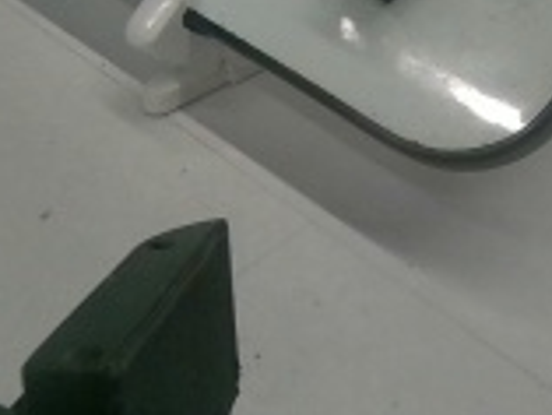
<question>Distance from camera: which is greater, the spot at 159,262 or the spot at 293,152? Answer in a sentence.</question>
<answer>The spot at 293,152 is the farther one.</answer>
<question>Judging by depth only, is the spot at 15,93 nearer to the viewer than the spot at 430,212?</question>
<answer>Nope</answer>
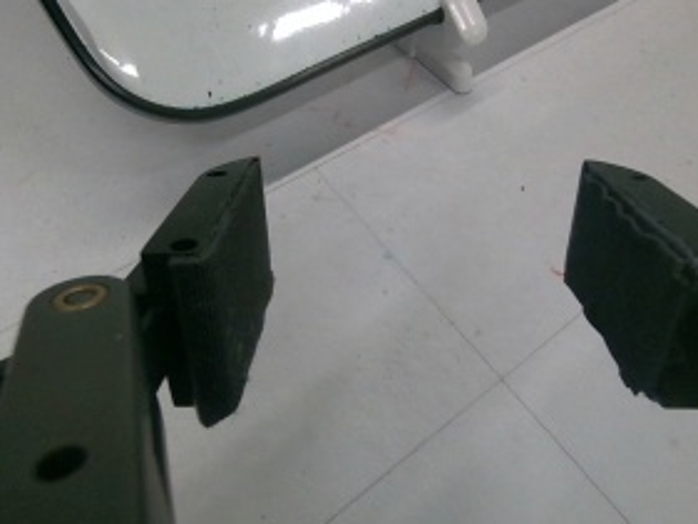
<question>Distance from camera: which is greater, the spot at 361,329 or the spot at 691,70? Answer in a sentence.</question>
<answer>The spot at 691,70 is the farther one.</answer>
<question>Judging by depth only, is the spot at 691,306 nearer to the viewer than the spot at 525,401?</question>
<answer>Yep</answer>
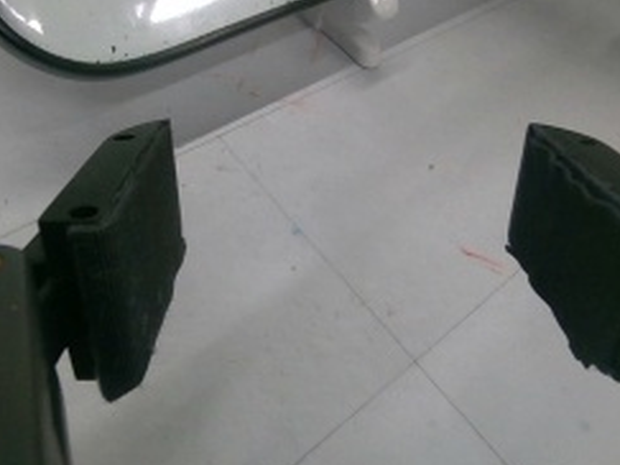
<question>Distance from camera: which is greater, the spot at 281,98 or the spot at 274,274? Answer in a sentence.</question>
<answer>The spot at 281,98 is the farther one.</answer>
